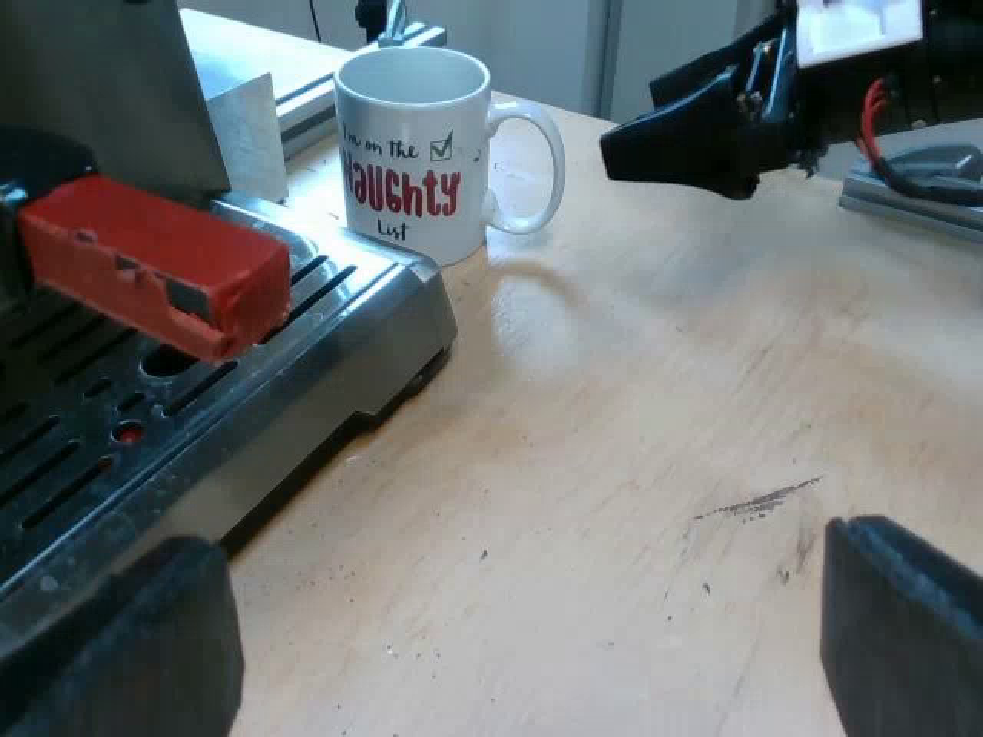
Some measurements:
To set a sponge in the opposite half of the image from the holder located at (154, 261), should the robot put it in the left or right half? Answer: Right.
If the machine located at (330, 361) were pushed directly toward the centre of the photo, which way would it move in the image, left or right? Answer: Right.
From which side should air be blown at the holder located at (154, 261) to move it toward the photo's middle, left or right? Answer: Left.
